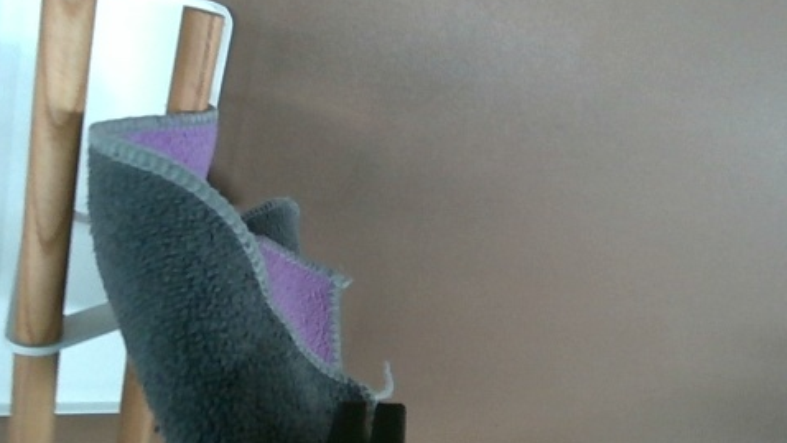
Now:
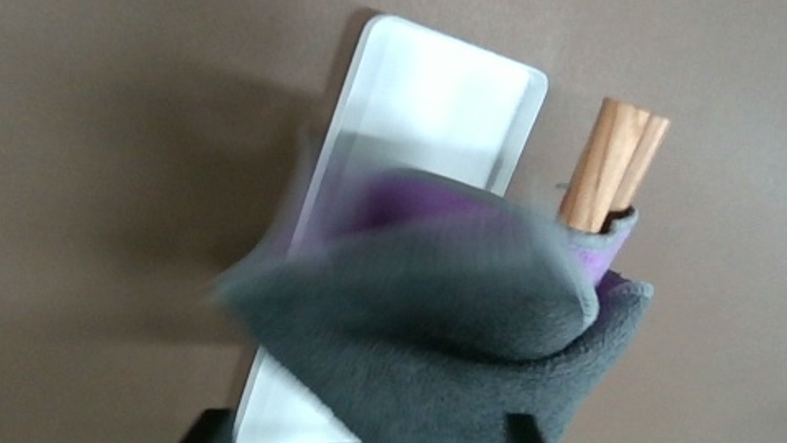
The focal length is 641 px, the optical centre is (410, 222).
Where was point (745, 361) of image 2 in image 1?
[619, 323]
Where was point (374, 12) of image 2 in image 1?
out of view
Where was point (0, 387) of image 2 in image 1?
out of view
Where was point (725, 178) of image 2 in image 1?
[524, 117]
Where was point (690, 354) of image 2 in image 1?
[538, 314]
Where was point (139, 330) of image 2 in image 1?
out of view
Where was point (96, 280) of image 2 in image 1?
out of view
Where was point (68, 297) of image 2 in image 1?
out of view
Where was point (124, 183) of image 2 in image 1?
out of view
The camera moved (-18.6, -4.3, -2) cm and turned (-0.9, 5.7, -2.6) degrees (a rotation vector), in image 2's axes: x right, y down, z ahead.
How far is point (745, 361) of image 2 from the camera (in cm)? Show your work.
In image 1: (619, 323)
Lens distortion: small
Corrected for the turn = (619, 323) rotated by (0.9, -5.7, 2.6) degrees = (546, 318)
Shift in x = 546 - 745 = -199 px
Pixels from centre = 546 - 410 = 136 px
Depth = (focal length * move right - pixels from centre * move ahead) / shift = (641 * (-18.6) - 136 * (-2)) / (-199) = (-11922.6 - (-272)) / (-199) = -11650.6 / (-199) = 58.5 cm
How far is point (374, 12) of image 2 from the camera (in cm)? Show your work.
In image 1: out of view, so can't triangulate
Depth by eye: about 27.9 cm
